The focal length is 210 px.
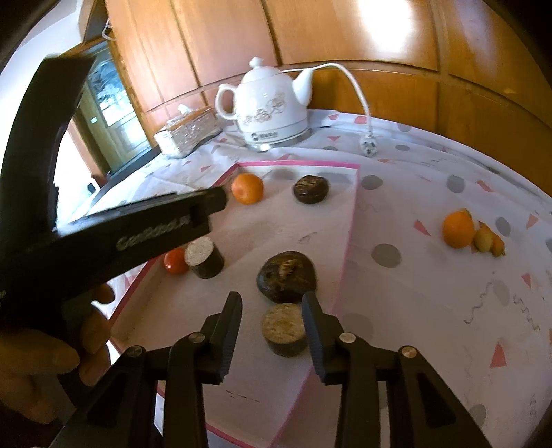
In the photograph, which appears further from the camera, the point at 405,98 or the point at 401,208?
the point at 405,98

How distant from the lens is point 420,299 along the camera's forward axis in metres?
0.143

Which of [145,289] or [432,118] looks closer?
[145,289]

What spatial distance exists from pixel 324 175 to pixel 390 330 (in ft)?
0.677

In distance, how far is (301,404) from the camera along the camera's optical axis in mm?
114

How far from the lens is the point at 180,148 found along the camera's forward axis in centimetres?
50.3

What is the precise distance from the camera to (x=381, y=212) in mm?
217

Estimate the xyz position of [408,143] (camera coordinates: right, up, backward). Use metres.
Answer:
(0.263, 0.185, -0.315)

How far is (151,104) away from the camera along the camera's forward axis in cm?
89.3

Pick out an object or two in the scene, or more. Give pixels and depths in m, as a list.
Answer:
- tan-topped puck (285, 329): 0.132 m

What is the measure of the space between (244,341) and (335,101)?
49.8cm

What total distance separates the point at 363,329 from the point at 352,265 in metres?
0.060

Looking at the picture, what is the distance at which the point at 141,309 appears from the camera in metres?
0.191

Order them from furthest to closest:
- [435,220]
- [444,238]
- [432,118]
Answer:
[432,118] → [435,220] → [444,238]

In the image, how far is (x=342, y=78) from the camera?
1.130ft

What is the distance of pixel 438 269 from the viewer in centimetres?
15.6

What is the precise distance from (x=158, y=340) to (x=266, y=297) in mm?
114

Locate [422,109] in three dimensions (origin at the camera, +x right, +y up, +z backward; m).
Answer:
(0.301, 0.260, -0.280)
